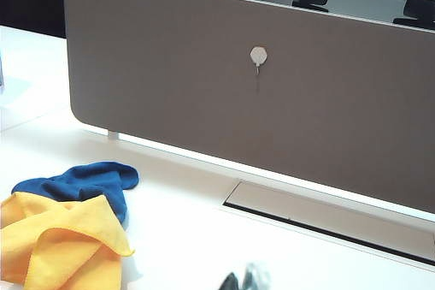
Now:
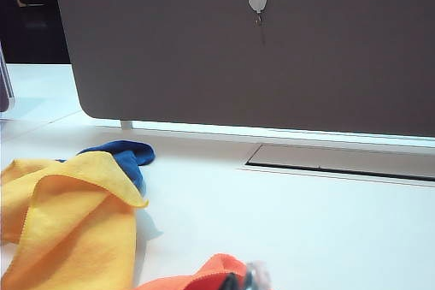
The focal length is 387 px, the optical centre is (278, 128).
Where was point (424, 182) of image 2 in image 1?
[377, 251]
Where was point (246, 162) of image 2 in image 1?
[224, 202]
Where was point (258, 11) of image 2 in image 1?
[257, 64]
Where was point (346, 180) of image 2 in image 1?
[311, 237]
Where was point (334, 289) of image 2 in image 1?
out of view
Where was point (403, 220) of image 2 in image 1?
out of view
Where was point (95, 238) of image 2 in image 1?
[86, 286]
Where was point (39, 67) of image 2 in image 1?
[25, 36]
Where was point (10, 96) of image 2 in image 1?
[1, 84]
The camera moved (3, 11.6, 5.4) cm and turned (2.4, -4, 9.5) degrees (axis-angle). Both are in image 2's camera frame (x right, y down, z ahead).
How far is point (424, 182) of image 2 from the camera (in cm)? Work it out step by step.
Match in image 1: (377, 251)
Lens distortion: small
Without the rotation = (377, 251) rotated by (-2.4, 4, -9.5) degrees = (429, 251)
Shift in y = 251 − 182 = 69 px
Pixels from centre = 251 − 128 = 123 px
Depth = (focal length × move down − pixels from centre × move ahead) / shift = (387 × 11.6 − 123 × 5.4) / 69 = (4489.2 − 664.2) / 69 = 3825 / 69 = 55.4 cm
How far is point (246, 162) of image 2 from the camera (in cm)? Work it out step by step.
Match in image 1: (224, 202)
Lens distortion: small
Without the rotation = (224, 202) rotated by (-2.4, 4, -9.5) degrees = (265, 224)
Shift in y = 224 − 162 = 62 px
Pixels from centre = 224 − 128 = 96 px
Depth = (focal length × move down − pixels from centre × move ahead) / shift = (387 × 11.6 − 96 × 5.4) / 62 = (4489.2 − 518.4) / 62 = 3970.8 / 62 = 64.0 cm
